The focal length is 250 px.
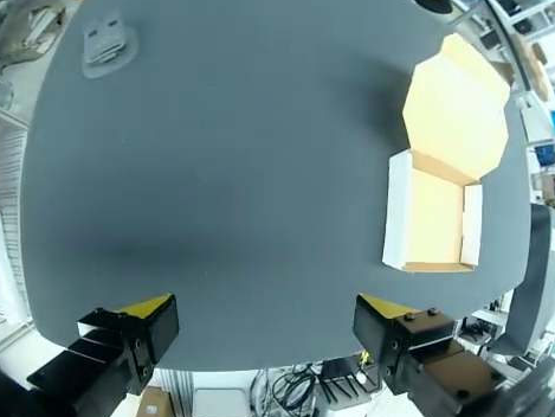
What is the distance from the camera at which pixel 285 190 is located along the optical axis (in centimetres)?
28.0

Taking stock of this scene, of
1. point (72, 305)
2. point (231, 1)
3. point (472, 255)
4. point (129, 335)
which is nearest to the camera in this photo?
point (129, 335)

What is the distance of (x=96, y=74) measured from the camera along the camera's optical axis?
0.725 ft

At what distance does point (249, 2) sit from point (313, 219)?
32.8cm

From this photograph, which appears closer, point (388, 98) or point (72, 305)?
point (72, 305)

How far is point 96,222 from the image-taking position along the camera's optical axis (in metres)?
0.22

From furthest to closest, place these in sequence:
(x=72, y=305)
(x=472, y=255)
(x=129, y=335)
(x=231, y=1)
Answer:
(x=472, y=255) > (x=231, y=1) > (x=72, y=305) > (x=129, y=335)

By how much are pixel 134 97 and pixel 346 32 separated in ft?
1.06

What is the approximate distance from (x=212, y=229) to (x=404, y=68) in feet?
1.31

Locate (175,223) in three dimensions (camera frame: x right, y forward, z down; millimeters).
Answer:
(-107, 248, 15)

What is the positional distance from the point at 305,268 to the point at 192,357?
175 mm

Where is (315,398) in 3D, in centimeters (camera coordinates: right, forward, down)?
(19.1, 91.3, 89.0)

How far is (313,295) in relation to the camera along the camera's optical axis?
0.933ft

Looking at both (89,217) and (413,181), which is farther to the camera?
(413,181)

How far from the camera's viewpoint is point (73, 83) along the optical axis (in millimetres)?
213

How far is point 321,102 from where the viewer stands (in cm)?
29.5

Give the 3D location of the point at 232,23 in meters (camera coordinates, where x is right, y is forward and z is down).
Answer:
(-0.058, 0.269, -0.255)

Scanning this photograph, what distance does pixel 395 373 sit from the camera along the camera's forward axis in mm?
66

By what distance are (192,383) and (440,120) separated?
1.22m

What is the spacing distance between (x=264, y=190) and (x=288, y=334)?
0.17 meters

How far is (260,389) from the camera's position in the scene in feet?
2.93

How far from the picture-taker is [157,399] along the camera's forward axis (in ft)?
2.57

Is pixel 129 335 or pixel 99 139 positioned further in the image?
pixel 99 139
